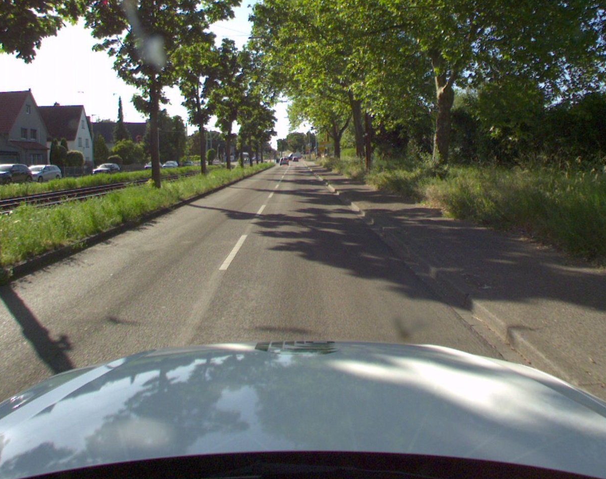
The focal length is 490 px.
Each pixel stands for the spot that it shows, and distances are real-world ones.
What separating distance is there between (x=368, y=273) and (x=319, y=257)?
3.75ft

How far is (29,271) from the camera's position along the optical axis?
6849mm

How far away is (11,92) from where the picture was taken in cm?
5210

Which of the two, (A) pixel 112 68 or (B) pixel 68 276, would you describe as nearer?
(B) pixel 68 276

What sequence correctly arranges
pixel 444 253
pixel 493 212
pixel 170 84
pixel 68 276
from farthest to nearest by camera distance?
pixel 170 84, pixel 493 212, pixel 444 253, pixel 68 276

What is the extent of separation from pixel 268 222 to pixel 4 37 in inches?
254

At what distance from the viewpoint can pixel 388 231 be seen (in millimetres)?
9489

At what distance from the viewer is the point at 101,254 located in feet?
26.3

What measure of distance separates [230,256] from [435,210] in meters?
6.05

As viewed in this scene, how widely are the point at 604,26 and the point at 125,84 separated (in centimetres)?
1613

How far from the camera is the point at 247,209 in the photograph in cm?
1429

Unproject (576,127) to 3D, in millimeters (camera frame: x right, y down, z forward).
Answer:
(9847, -4021, 17503)

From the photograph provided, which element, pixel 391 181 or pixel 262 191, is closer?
pixel 391 181

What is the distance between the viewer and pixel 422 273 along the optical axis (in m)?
6.60

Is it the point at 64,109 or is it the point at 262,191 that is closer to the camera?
the point at 262,191

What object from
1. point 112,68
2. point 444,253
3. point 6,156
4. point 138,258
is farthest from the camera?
point 6,156

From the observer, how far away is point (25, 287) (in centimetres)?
608

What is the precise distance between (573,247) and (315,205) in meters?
8.98

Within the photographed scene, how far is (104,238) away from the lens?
9.49 metres

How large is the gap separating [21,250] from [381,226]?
6552 mm

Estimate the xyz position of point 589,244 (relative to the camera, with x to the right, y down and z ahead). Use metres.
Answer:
(3.59, 0.02, 6.34)

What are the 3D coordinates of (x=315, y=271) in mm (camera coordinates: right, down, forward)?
(146, 385, 6646)

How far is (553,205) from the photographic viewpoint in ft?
24.5
